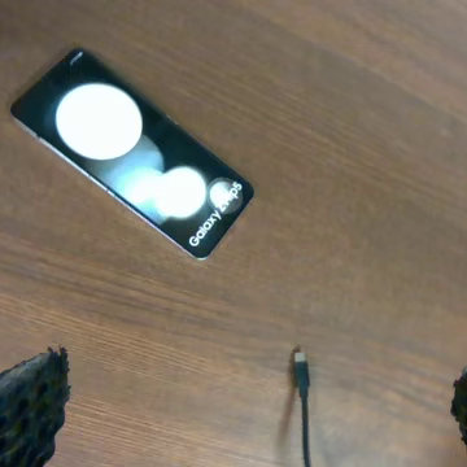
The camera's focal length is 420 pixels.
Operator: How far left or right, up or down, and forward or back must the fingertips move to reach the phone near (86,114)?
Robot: Left by 13.0 centimeters, up by 1.7 centimeters and forward by 23.3 centimeters.
